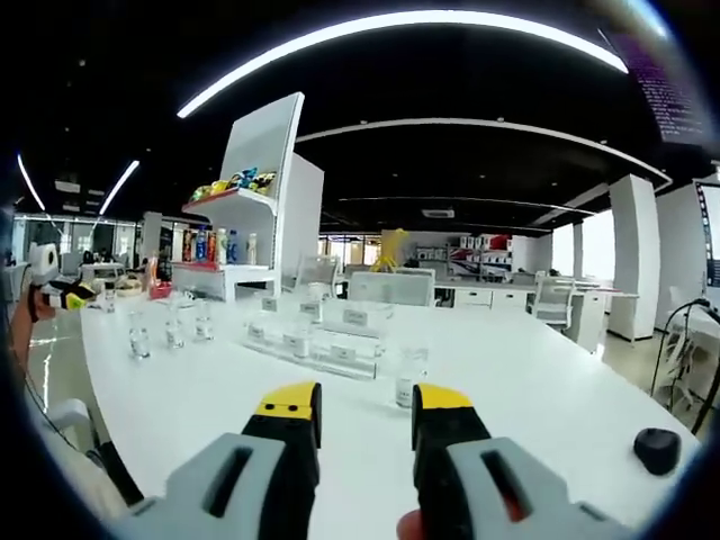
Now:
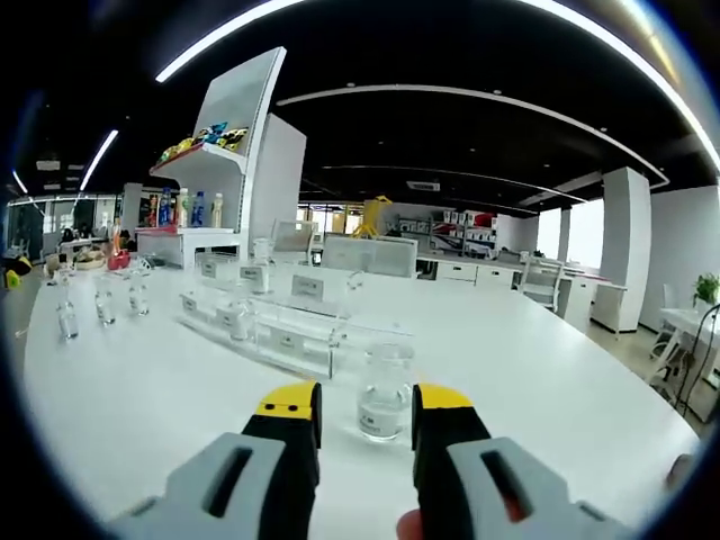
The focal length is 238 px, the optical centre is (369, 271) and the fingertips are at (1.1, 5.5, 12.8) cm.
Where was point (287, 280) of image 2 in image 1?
[338, 312]
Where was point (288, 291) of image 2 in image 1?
[340, 321]
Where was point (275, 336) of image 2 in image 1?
[333, 353]
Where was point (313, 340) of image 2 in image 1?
[362, 354]
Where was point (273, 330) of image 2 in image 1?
[332, 348]
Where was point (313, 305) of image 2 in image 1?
[361, 330]
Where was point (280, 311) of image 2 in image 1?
[335, 335]
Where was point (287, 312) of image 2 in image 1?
[341, 336]
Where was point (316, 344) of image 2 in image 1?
[365, 357]
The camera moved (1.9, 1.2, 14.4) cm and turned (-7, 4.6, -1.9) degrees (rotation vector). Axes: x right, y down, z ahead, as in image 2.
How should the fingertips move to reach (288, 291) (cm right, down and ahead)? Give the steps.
Match in image 1: (340, 321)
Lens distortion: too large to triangulate
Estimated depth ~ 33.0 cm
Right of the camera ~ -11.8 cm
Down from the camera ~ 3.0 cm
From the fingertips = (right, down, depth) - fingertips = (-11.8, 3.0, 33.0) - (1.1, 5.5, 12.8) = (-12.9, -2.5, 20.2) cm
Between the fingers? no
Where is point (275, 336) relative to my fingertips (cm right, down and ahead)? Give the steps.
Match in image 1: (333, 353)
Lens distortion: too large to triangulate
Estimated depth ~ 28.3 cm
Right of the camera ~ -12.3 cm
Down from the camera ~ 8.5 cm
From the fingertips = (right, down, depth) - fingertips = (-12.3, 8.5, 28.3) - (1.1, 5.5, 12.8) = (-13.4, 3.0, 15.5) cm
Between the fingers? no
